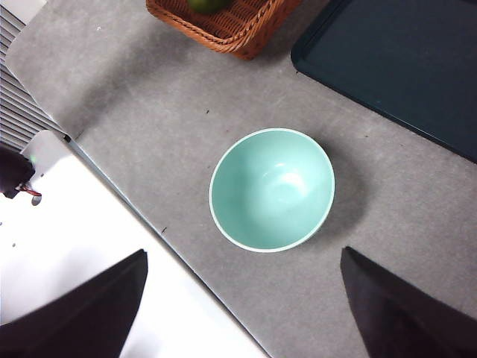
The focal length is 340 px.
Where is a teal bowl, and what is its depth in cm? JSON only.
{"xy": [272, 189], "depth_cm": 36.2}
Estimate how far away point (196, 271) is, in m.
0.367
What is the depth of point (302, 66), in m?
0.400
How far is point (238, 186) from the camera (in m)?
0.357
